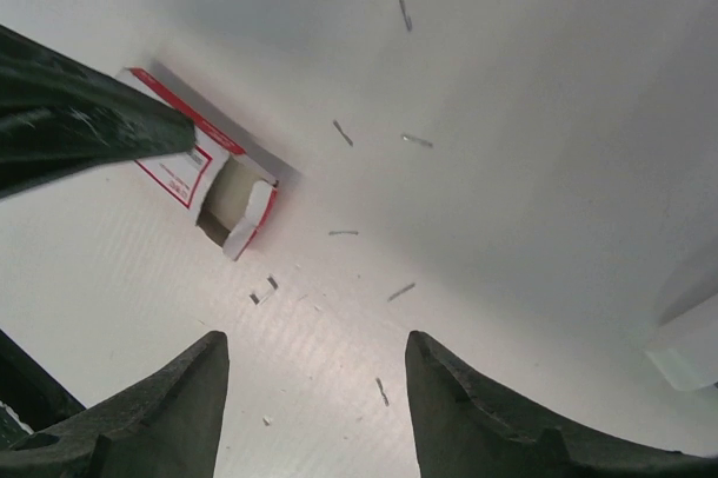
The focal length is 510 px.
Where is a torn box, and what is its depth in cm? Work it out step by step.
Pixel: (219, 179)
Opposite edges: (160, 188), (222, 114)
Size in pixels = √((222 − 160)² + (188 − 114)²) = 97 px
True size ≈ 4.3 cm
Distance from the camera = focal length × true size ÷ size in pixels = 510 × 4.3 ÷ 97 = 22.6 cm
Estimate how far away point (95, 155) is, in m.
0.145
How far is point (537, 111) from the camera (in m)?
0.174
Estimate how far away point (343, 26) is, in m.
0.196
